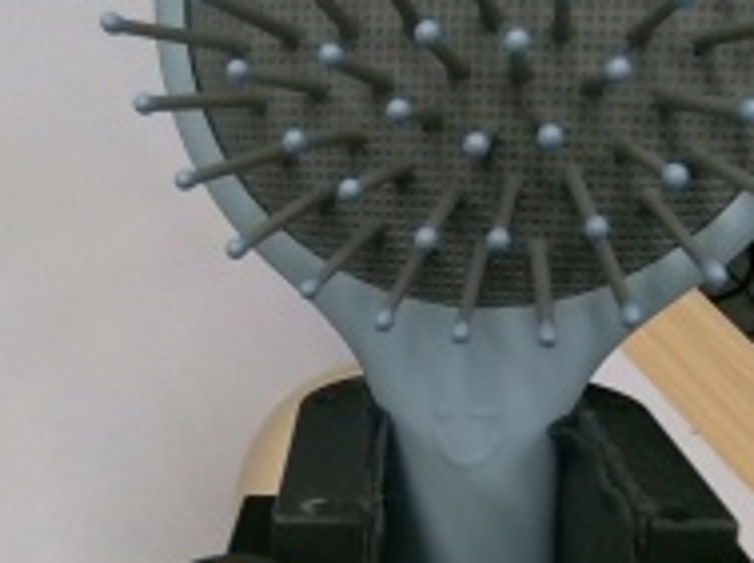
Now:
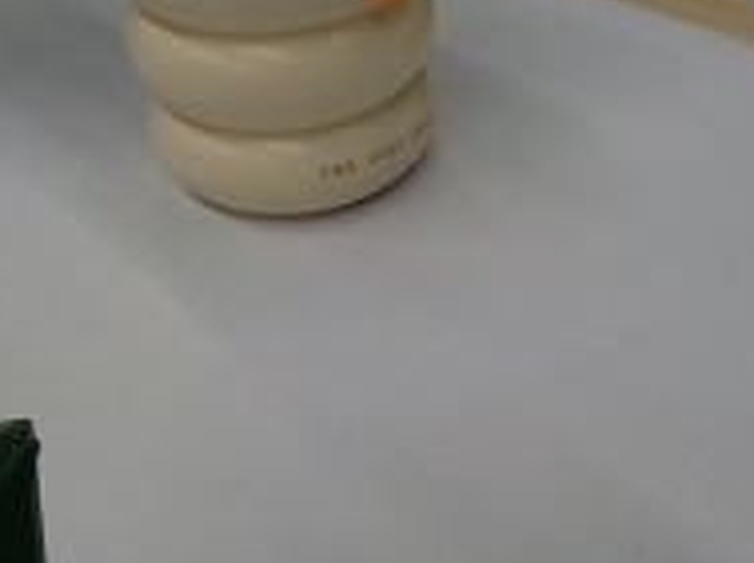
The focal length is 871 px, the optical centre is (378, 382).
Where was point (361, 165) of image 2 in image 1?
out of view
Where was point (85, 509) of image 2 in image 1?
out of view
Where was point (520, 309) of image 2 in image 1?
out of view
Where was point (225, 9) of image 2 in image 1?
out of view
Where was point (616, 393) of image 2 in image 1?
out of view
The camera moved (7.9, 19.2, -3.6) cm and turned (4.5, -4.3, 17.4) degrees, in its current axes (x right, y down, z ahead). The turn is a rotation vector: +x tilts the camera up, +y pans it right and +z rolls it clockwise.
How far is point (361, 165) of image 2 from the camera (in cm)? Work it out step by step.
Same point in image 1: out of view, so can't triangulate
Estimated depth ≈ 28.6 cm
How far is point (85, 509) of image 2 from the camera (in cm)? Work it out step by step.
Same point in image 1: out of view, so can't triangulate
Estimated depth ≈ 22.2 cm
